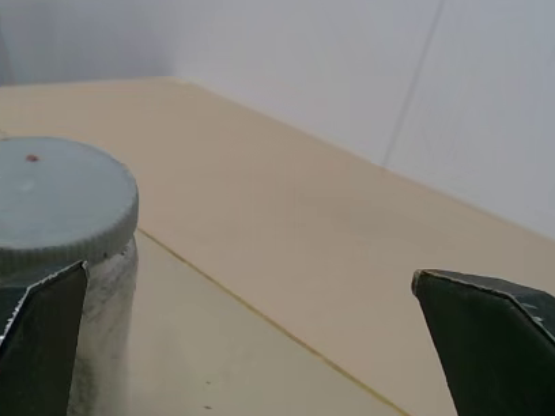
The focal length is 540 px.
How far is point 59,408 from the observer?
7.9 centimetres

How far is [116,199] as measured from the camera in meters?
0.138

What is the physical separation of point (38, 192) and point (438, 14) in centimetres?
67.8

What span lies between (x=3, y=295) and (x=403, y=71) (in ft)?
2.392

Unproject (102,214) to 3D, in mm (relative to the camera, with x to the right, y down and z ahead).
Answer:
(-44, 1, 130)

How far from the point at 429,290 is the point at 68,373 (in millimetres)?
66

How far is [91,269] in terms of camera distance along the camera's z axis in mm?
126

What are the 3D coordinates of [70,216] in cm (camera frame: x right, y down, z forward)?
(-5.0, 0.2, 12.6)

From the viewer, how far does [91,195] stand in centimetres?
13.6

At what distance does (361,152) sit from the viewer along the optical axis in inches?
31.13

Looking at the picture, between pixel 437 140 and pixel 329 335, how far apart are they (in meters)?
0.434

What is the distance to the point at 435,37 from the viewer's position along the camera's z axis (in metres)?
0.715

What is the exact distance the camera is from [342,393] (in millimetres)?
319

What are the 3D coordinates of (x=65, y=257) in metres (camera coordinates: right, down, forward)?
(-0.048, 0.011, 0.119)

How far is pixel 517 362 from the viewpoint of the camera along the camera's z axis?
0.076m

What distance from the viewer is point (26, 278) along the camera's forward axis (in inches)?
3.09

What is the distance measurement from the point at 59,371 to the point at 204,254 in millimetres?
350
